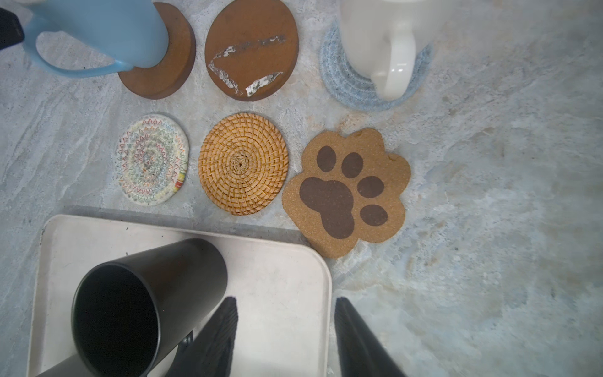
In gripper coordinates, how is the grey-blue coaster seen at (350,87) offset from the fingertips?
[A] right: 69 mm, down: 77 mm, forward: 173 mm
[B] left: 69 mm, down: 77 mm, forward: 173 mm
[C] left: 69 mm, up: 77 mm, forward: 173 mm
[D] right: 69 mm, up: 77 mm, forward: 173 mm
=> D
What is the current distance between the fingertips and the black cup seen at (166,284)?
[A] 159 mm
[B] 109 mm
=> B
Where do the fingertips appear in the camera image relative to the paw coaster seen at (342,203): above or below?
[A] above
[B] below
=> B
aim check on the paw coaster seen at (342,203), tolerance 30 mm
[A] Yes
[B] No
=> B
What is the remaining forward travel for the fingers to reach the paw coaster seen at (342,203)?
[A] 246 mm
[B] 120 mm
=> B
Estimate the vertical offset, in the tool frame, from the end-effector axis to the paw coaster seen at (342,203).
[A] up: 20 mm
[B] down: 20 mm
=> B
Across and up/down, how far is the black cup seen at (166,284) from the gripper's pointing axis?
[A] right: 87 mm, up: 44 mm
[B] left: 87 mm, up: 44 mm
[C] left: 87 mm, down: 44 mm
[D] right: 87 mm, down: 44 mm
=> C
